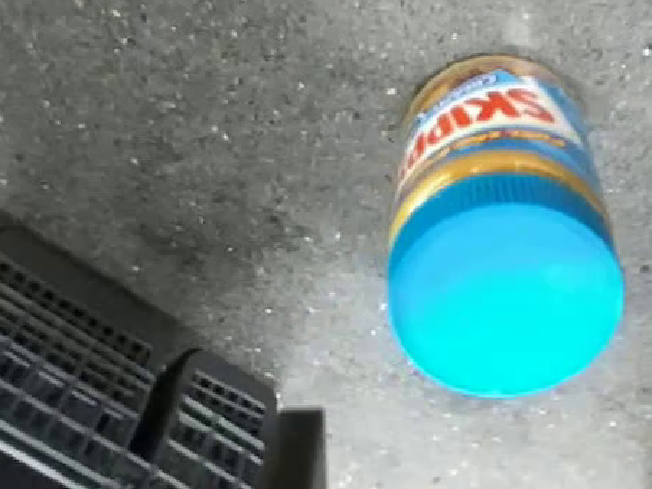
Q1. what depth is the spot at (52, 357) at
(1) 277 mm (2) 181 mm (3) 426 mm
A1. (3)

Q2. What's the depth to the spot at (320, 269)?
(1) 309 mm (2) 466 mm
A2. (2)

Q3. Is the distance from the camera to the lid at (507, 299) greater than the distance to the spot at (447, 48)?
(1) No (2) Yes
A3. (1)

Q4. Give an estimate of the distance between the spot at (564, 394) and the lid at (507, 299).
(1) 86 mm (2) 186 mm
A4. (2)

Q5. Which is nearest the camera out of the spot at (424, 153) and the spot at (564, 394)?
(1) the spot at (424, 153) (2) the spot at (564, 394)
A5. (1)

